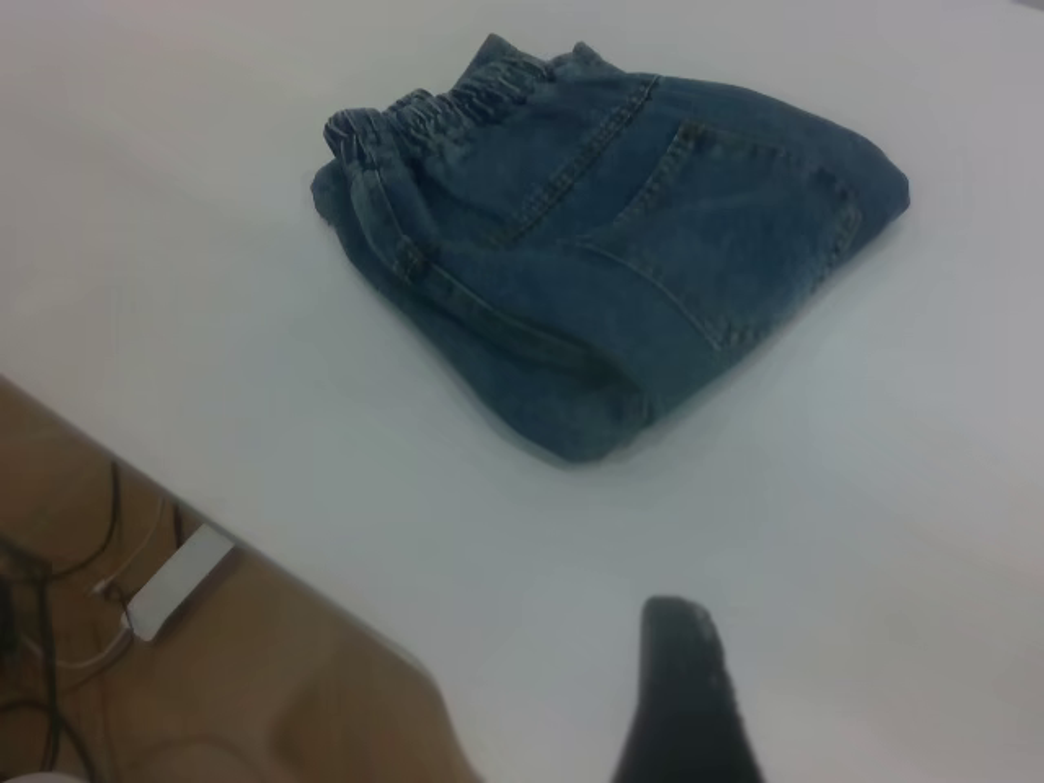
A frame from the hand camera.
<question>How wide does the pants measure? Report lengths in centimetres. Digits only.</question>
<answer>22.0</answer>
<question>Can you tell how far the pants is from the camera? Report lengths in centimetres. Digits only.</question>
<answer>49.8</answer>
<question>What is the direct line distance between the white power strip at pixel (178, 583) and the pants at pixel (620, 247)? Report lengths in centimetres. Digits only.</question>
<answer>119.4</answer>
